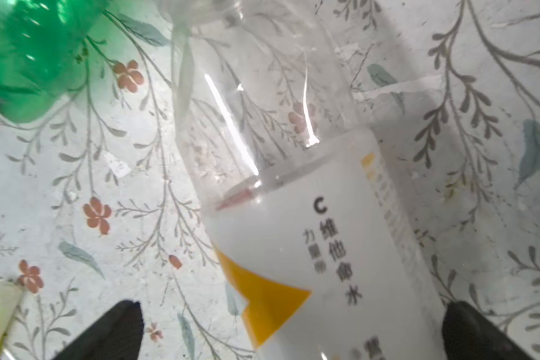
Question: Should the camera pan right to bring the yellow pen near <4, 294> to the centre of the shot?
Answer: no

Question: If the gripper needs to reach the yellow pen near <4, 294>, does it go left or right from the camera's viewpoint?
Answer: left

